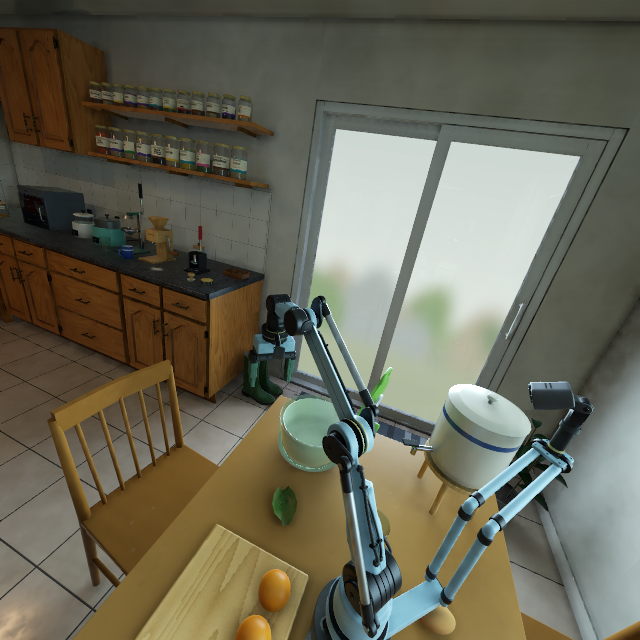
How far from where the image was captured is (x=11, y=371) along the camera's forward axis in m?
2.139

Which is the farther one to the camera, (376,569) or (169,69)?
(169,69)

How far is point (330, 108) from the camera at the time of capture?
5.851 feet

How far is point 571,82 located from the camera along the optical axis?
1377 millimetres

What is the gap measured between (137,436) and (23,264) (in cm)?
175.9

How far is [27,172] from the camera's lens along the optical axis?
2868 millimetres

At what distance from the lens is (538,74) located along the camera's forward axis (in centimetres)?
140.6

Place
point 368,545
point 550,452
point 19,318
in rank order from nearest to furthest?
point 368,545 < point 550,452 < point 19,318

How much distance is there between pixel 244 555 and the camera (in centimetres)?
68.2

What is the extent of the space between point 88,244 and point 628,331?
3565mm

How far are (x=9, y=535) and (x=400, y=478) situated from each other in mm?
1692

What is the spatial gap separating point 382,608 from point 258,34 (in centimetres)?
262.3

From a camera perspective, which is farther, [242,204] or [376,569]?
[242,204]

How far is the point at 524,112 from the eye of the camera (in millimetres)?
1468

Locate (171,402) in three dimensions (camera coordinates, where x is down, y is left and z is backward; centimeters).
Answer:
(33.9, 60.9, -119.0)

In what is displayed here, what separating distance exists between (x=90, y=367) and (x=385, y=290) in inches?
94.56

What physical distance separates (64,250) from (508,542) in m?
3.348

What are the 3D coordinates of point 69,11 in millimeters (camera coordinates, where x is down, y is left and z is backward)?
(-2252, 1828, -2117)

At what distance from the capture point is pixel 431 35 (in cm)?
149.7

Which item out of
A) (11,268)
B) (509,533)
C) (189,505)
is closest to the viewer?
(189,505)

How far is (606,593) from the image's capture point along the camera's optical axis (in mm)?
1233

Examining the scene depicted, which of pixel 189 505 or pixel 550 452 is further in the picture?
pixel 189 505

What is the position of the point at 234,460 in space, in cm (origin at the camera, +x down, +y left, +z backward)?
(44.9, 27.3, -92.7)
